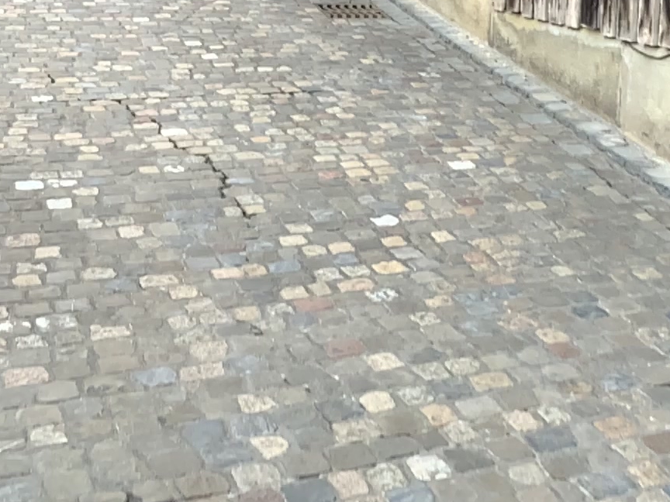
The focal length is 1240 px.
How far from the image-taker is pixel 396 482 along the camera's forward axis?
2.64 metres

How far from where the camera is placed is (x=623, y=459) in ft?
8.90

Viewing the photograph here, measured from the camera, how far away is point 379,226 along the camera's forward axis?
413 centimetres

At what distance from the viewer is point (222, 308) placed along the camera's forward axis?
11.5 feet

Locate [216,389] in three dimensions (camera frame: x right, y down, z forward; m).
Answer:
(-0.28, 0.33, 3.03)

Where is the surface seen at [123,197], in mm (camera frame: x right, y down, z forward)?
(-716, -184, 4301)

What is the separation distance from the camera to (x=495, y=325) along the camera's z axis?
3394 mm

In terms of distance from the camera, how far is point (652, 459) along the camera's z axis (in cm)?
271

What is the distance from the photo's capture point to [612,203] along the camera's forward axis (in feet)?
14.5

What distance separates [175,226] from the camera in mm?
4072

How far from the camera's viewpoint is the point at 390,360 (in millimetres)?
3182
